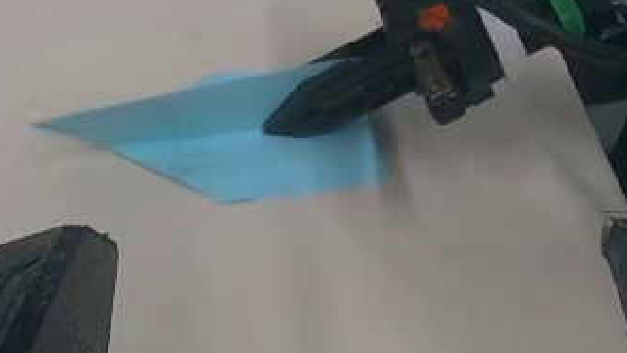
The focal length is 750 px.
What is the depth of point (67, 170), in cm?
32.9
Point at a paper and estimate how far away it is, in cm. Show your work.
Pixel: (199, 136)
Edges: (204, 82), (219, 200)
Apparent size = √((219 − 204)² + (200 − 82)²) = 119 px
True size ≈ 5.3 cm
Depth = focal length × true size ÷ apparent size = 750 × 5.3 ÷ 119 = 33.4 cm
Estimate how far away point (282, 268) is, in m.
0.286
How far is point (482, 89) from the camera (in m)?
0.283
